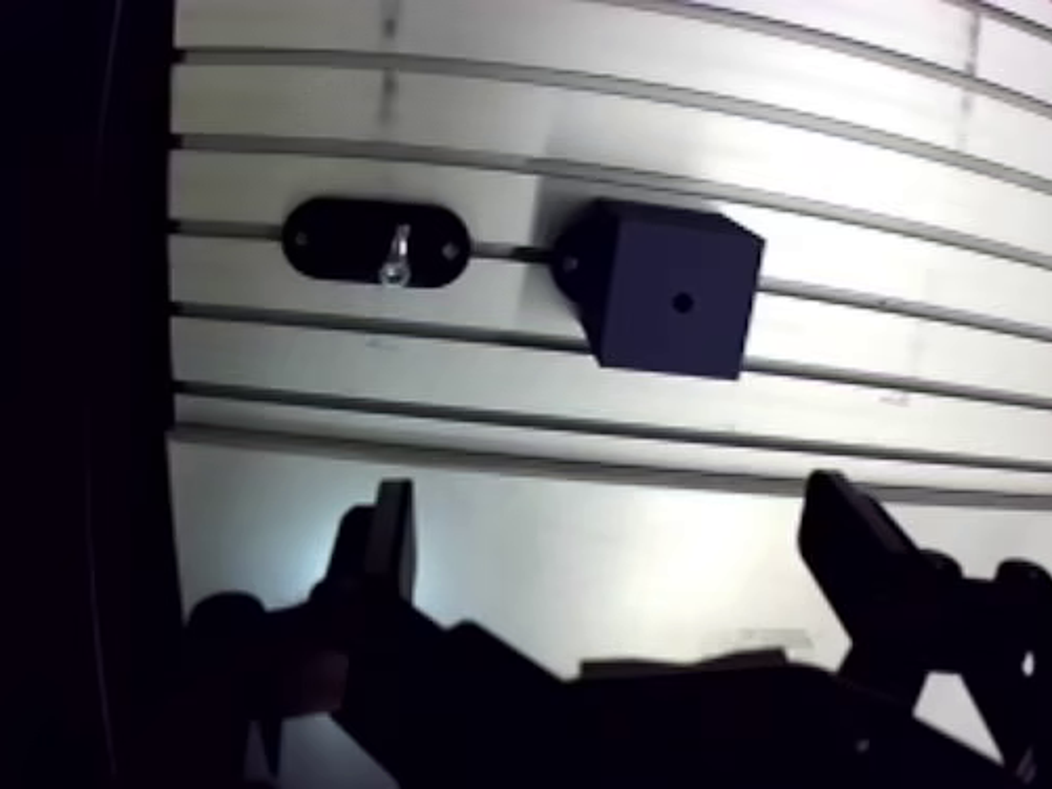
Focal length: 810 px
Between the slotted tabletop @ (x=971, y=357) and the black oval holder @ (x=332, y=238), the distance is 41.5 cm.
Edge to edge, the black oval holder spans 4.6 cm.
In this image, the depth of the black oval holder is roughly 42.8 cm.
A ruler laid along the black oval holder would read about 10.5 cm.
The camera is separated from the dark blue block by 38.4 cm.
